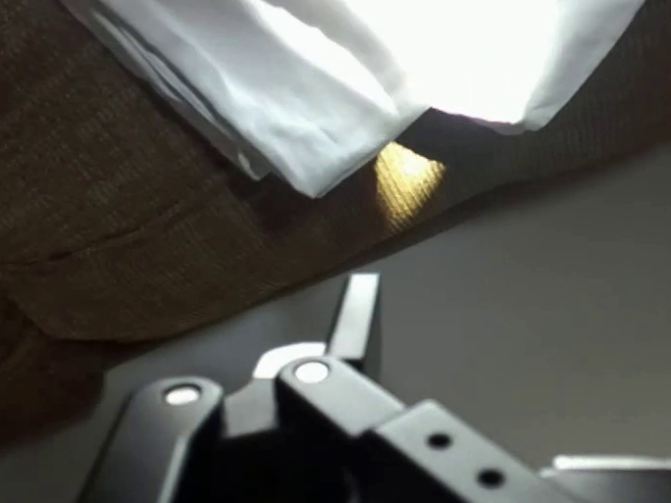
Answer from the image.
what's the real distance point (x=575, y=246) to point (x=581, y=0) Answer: Approx. 20.9 centimetres
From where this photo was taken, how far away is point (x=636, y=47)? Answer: Approx. 30.2 centimetres
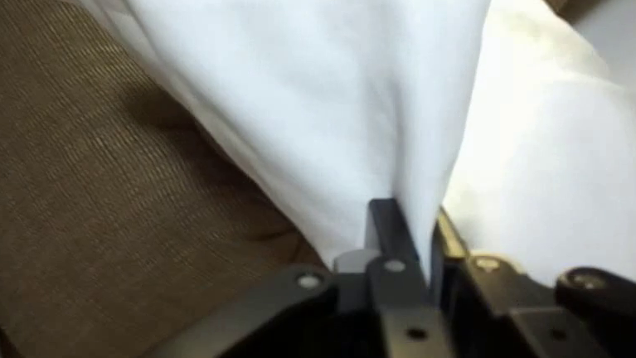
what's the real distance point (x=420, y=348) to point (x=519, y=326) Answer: Approx. 1.8 centimetres
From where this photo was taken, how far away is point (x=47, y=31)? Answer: Approx. 49.4 centimetres
